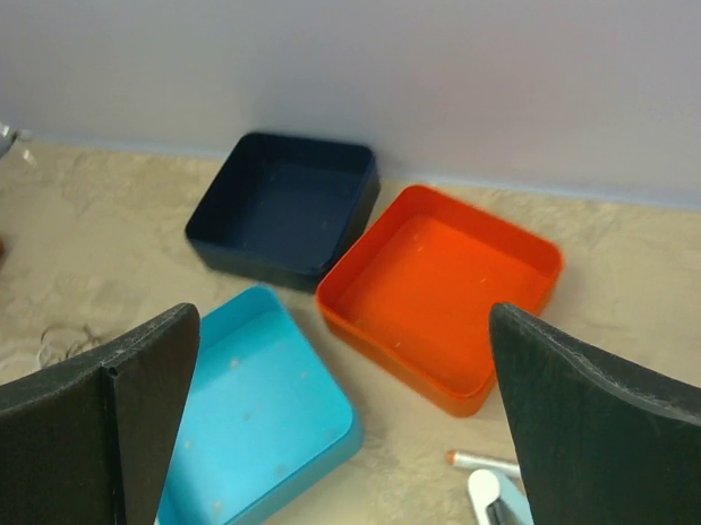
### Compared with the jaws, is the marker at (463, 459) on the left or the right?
Right.

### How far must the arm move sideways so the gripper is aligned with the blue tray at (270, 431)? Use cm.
Left by 7.3 centimetres.

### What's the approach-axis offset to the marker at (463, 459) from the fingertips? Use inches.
~1.9 inches.

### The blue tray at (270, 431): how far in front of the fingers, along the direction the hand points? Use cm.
~8.6 centimetres.

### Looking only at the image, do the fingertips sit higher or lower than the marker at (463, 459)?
Higher.

